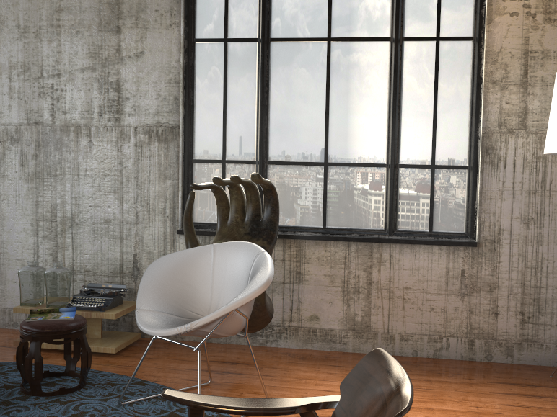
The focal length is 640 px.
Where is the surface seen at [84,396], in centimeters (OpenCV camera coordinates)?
(-126, 123, 426)

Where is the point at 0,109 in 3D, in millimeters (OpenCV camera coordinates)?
(-2479, -883, 5862)

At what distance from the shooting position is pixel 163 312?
4061 millimetres

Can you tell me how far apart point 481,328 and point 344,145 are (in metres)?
1.88

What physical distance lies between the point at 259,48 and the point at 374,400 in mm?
3727

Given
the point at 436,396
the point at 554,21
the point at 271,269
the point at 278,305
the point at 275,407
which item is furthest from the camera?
the point at 278,305

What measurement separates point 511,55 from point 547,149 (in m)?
1.00

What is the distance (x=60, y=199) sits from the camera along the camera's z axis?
19.0ft

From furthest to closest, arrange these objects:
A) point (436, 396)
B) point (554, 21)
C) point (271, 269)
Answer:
point (554, 21), point (436, 396), point (271, 269)

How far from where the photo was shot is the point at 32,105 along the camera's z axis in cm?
580

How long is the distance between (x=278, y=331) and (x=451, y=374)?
4.86 ft

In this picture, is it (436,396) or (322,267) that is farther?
(322,267)

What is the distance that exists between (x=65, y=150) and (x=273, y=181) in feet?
6.17

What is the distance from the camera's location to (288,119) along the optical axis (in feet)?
17.8

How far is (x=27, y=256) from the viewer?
589 centimetres

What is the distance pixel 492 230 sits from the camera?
5023mm

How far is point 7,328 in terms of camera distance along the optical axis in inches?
235

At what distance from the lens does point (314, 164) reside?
17.7 feet

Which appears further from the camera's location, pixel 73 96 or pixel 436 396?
pixel 73 96

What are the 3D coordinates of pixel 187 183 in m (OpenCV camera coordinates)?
(-0.79, -0.22, 5.61)

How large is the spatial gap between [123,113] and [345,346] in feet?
9.06

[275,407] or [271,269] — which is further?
[271,269]

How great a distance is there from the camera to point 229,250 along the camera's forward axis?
4.31 meters
